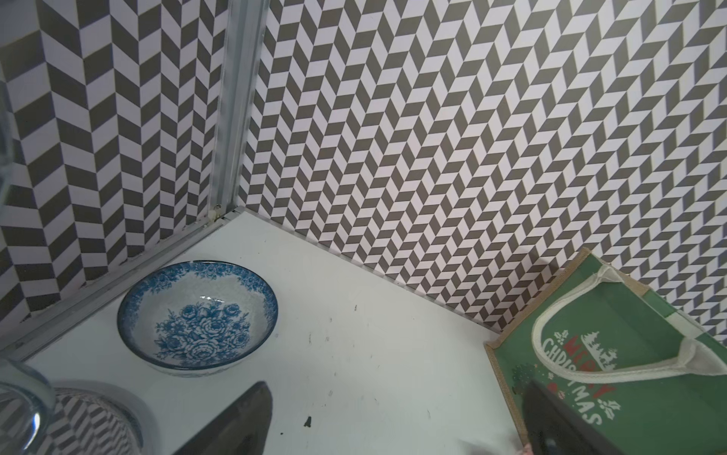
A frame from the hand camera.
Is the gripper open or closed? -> The gripper is open, with its two dark fingers wide apart.
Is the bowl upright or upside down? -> Upright
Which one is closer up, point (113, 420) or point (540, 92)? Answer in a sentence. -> Measured from the camera, the closer of point (113, 420) and point (540, 92) is point (113, 420).
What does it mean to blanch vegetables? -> Boil briefly, then cool in ice water
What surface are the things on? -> They are on a plain white surface with a few small dark specks.
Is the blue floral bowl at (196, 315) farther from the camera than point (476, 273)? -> No.
